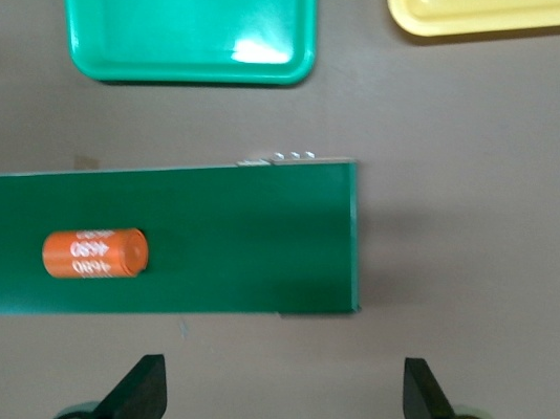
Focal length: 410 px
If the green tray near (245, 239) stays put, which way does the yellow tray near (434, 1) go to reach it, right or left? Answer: left
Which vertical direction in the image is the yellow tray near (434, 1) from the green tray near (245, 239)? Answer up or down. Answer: up
